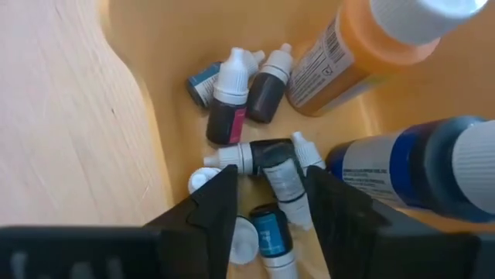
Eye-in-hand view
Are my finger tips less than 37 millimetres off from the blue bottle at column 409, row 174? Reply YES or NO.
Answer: NO
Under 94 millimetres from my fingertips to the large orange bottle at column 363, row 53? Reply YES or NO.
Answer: YES
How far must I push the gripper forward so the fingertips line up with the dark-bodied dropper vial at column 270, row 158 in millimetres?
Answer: about 14 millimetres
